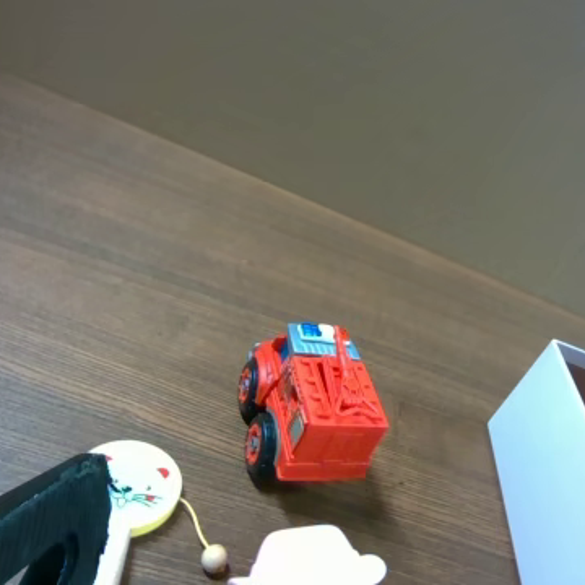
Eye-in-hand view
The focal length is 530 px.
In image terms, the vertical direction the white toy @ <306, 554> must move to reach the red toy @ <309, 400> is up.
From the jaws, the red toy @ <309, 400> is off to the left as seen in the photo.
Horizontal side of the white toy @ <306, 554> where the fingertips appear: right
